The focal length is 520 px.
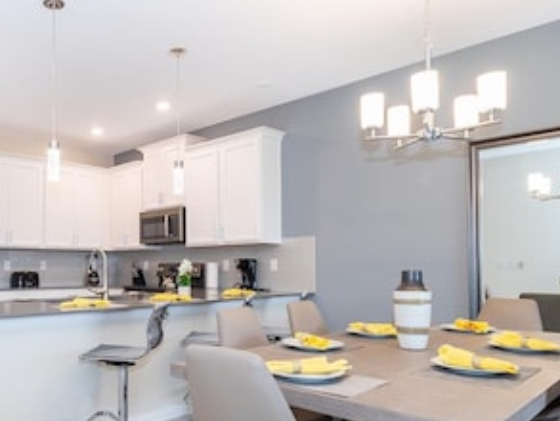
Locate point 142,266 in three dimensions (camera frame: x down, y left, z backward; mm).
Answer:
(725, 1784, -6483)

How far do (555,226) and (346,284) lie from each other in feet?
5.09

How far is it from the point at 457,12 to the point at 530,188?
129 cm

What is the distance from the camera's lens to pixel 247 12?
134 inches

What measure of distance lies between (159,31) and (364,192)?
7.34 ft

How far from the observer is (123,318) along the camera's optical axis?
133 inches

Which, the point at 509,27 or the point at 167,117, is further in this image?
the point at 167,117

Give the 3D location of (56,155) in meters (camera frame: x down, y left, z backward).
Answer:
(-0.35, 1.40, -3.07)

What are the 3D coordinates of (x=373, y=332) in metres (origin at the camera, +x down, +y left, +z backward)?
(0.62, -0.44, -2.81)

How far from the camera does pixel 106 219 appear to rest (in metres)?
6.36

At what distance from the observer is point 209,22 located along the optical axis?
346cm

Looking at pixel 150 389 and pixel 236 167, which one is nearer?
pixel 150 389

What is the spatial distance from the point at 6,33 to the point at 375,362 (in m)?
3.03

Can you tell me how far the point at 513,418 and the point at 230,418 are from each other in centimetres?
73

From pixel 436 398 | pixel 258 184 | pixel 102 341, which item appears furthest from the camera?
pixel 258 184

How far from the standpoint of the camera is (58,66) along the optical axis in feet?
12.7

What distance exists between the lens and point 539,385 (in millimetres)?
1858

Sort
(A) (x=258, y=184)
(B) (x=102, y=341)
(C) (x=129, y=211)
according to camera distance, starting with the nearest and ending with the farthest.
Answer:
(B) (x=102, y=341), (A) (x=258, y=184), (C) (x=129, y=211)

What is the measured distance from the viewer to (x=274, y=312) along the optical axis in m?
4.71

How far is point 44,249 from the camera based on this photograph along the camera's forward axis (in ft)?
19.3

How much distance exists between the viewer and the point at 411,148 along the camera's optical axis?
458 cm

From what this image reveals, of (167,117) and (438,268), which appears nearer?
(438,268)

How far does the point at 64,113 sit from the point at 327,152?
2638 millimetres
